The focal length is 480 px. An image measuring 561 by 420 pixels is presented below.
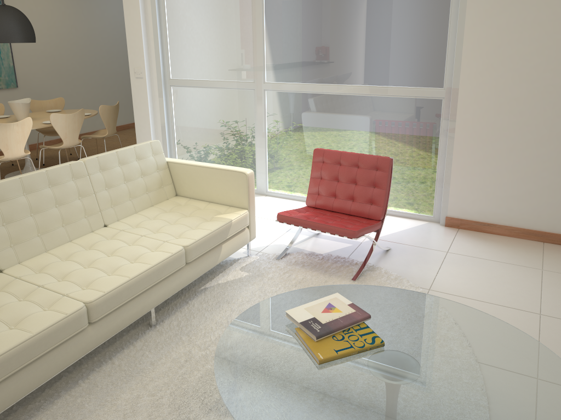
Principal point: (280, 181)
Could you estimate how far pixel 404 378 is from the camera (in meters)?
1.96

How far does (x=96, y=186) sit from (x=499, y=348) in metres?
2.71

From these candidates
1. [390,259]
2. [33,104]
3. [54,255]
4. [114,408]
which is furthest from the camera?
[33,104]

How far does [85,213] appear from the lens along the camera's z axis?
334 centimetres

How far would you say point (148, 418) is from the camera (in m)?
2.29

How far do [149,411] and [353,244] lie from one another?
233 cm

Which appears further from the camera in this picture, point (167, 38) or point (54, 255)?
point (167, 38)

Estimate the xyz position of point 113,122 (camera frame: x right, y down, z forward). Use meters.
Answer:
(-2.32, -0.82, 6.74)

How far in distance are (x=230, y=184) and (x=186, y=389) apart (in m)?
1.71

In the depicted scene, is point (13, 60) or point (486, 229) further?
point (13, 60)

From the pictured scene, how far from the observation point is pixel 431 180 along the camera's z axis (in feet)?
15.1

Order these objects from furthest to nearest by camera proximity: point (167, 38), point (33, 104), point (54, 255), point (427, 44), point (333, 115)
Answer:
point (33, 104)
point (167, 38)
point (333, 115)
point (427, 44)
point (54, 255)

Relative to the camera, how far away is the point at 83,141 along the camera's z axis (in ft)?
28.2

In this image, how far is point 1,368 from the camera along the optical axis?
6.86 ft

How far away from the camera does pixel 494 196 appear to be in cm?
430

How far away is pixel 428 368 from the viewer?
2.01m

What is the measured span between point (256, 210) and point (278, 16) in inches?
78.7

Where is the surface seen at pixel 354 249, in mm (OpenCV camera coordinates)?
(623, 578, 4101)

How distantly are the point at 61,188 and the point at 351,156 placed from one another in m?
2.19

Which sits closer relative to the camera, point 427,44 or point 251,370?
point 251,370

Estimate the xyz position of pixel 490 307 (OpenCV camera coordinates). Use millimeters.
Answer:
(1387, 833, 3209)

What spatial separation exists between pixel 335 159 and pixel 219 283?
139cm

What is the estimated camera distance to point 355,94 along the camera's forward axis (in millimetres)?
4728
